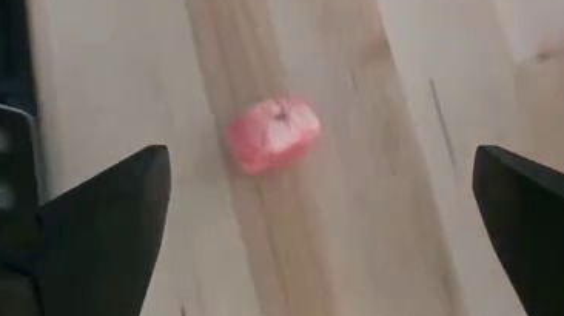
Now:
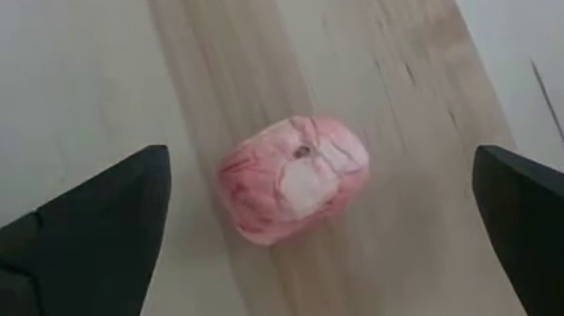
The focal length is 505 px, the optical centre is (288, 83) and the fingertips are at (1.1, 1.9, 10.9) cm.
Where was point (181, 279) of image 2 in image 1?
[195, 194]
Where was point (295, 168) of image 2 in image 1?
[274, 127]
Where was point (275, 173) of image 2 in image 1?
[262, 129]
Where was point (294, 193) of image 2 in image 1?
[273, 141]
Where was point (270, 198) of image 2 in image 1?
[258, 144]
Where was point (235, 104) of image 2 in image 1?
[239, 88]
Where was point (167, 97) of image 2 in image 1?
[195, 78]
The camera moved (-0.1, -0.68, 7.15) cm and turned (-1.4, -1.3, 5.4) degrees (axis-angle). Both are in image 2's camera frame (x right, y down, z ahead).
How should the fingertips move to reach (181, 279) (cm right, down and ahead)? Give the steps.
In image 1: (195, 194)
Lens distortion: small
With the camera's turn undone = (195, 194) rotated by (1.4, 1.3, -5.4) degrees = (217, 188)
Disparity in y = 188 - 279 = -91 px
Pixels from centre = 188 - 83 = 105 px
Depth = (focal length * move down - pixels from centre * move ahead) / disparity = (505 * (-0.68) - 105 * 7.15) / (-91) = (-343.4 - 750.75) / (-91) = -1094.15 / (-91) = 12.0 cm
Right of the camera = (x - centre x) * depth / focal length = (181 - 288) * 12.0 / 505 = -2.5 cm
Down from the camera = (y - centre y) * depth / focal length = (279 - 83) * 12.0 / 505 = 4.7 cm
From the fingertips = (right, down, depth) - fingertips = (-2.5, 4.7, 12.0) - (1.1, 1.9, 10.9) = (-3.6, 2.8, 1.1) cm
Between the fingers? no
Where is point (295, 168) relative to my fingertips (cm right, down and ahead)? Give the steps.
In image 1: (274, 127)
Lens distortion: small
With the camera's turn undone = (274, 127) rotated by (1.4, 1.3, -5.4) degrees = (289, 115)
Disparity in y = 115 - 168 = -53 px
Pixels from centre = 115 - 83 = 32 px
Depth = (focal length * move down - pixels from centre * move ahead) / disparity = (505 * (-0.68) - 32 * 7.15) / (-53) = (-343.4 - 228.8) / (-53) = -572.2 / (-53) = 10.8 cm
Right of the camera = (x - centre x) * depth / focal length = (295 - 288) * 10.8 / 505 = 0.1 cm
Down from the camera = (y - centre y) * depth / focal length = (168 - 83) * 10.8 / 505 = 1.8 cm
From the fingertips = (right, down, depth) - fingertips = (0.1, 1.8, 10.8) - (1.1, 1.9, 10.9) = (-1.0, -0.1, -0.1) cm
Between the fingers? yes
